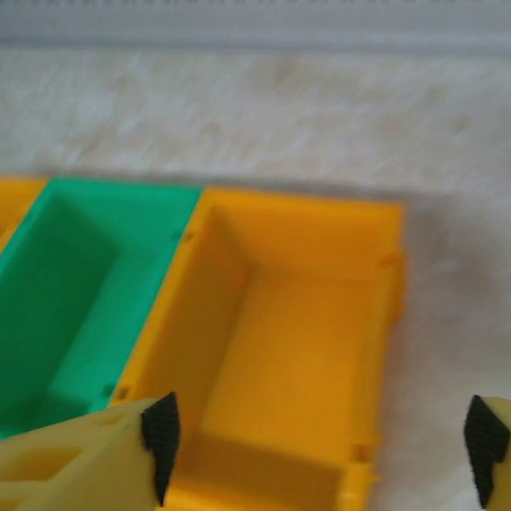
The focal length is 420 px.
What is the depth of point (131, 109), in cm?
44.1
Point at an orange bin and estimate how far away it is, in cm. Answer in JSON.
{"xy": [277, 308], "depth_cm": 29.0}
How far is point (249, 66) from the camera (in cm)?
43.7
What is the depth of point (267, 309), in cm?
29.1
